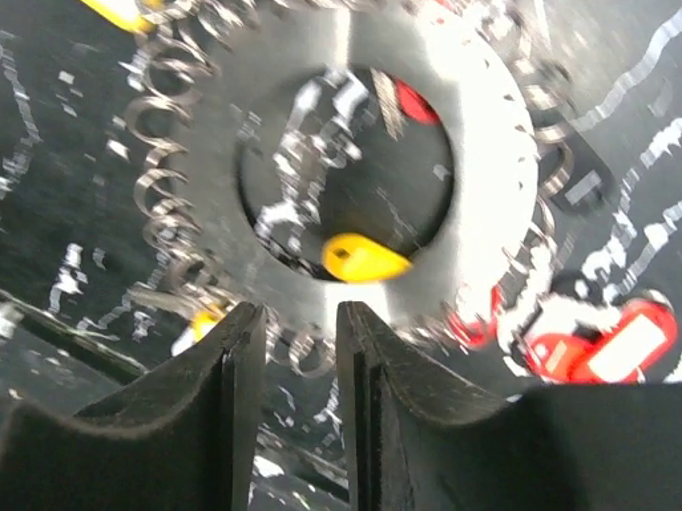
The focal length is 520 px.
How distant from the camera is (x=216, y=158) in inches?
8.33

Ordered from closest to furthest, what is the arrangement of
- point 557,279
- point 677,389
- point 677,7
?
point 677,389
point 677,7
point 557,279

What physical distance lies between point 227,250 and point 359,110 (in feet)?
0.270

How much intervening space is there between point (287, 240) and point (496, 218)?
0.086 metres

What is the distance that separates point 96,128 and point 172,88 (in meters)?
0.039

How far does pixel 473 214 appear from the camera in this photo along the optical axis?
0.696 ft

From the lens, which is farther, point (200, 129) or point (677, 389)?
point (200, 129)

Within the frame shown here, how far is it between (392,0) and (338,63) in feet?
0.094

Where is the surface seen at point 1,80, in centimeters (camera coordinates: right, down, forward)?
(-14.1, -7.3, 20.6)

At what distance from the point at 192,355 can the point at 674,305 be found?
205 millimetres

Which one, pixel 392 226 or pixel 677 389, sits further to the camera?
pixel 392 226

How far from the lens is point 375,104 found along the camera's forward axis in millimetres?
199

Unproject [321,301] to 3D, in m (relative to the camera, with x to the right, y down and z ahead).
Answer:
(-0.009, 0.020, 0.232)

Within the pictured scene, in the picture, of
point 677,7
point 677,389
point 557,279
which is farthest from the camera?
point 557,279

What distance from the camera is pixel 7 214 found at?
23.0cm

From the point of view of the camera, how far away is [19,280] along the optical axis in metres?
0.243

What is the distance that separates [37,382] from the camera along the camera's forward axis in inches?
10.66

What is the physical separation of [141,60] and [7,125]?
70 mm

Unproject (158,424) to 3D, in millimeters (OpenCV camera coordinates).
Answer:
(-22, 20, 61)

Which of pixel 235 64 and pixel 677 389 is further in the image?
pixel 235 64

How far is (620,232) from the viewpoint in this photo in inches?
8.30

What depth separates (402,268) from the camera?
22.2 centimetres

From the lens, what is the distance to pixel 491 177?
206 millimetres
